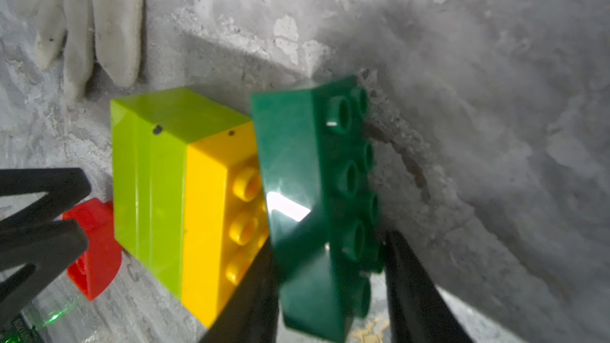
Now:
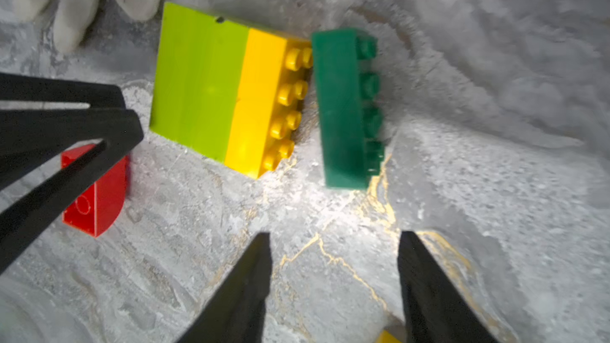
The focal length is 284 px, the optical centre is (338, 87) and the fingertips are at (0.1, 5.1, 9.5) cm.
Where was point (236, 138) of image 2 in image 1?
[188, 275]
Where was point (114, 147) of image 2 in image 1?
[46, 268]
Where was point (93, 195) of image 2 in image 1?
[84, 261]
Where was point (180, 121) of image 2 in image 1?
[133, 234]
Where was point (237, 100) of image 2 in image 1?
[184, 230]
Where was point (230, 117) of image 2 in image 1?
[180, 250]
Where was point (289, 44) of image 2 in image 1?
[235, 168]
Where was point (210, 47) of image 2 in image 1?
[151, 160]
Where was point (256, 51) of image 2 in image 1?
[196, 175]
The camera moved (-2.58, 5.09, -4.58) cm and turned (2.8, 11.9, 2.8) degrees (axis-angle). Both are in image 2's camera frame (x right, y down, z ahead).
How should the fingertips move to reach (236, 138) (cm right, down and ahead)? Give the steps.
Same point in image 1: (188, 275)
Lens distortion: small
Without the rotation = (188, 275) rotated by (-2.8, -11.9, -2.8) degrees = (106, 336)
Shift in y = 336 − 138 = 198 px
Pixels from centre = 336 − 87 = 249 px
Depth = (focal length × move down − pixels from centre × move ahead) ÷ shift = (284 × 5.09 − 249 × (-4.58)) ÷ 198 = (1445.56 − (-1140.42)) ÷ 198 = 2585.98 ÷ 198 = 13.1 cm
Right of the camera ≈ -4.7 cm
Down from the camera ≈ 2.2 cm
Offset = (right, down, depth) − fingertips = (-4.7, 2.2, 13.1) − (0.1, 5.1, 9.5) = (-4.8, -2.9, 3.6) cm
Between the fingers? no
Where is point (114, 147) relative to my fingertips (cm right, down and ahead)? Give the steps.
Same point in image 1: (46, 268)
Lens distortion: small
Without the rotation = (46, 268) rotated by (-2.8, -11.9, -2.8) degrees = (-115, 370)
Shift in x = -115 − 114 = -229 px
Pixels from centre = -115 − 338 = -453 px
Depth = (focal length × move right − pixels from centre × move ahead) ÷ shift = (284 × (-2.58) − (-453) × (-4.58)) ÷ (-229) = (-732.72 − 2074.74) ÷ (-229) = -2807.46 ÷ (-229) = 12.3 cm
Right of the camera ≈ -9.7 cm
Down from the camera ≈ 2.4 cm
Offset = (right, down, depth) − fingertips = (-9.7, 2.4, 12.3) − (0.1, 5.1, 9.5) = (-9.8, -2.7, 2.8) cm
Between the fingers? no
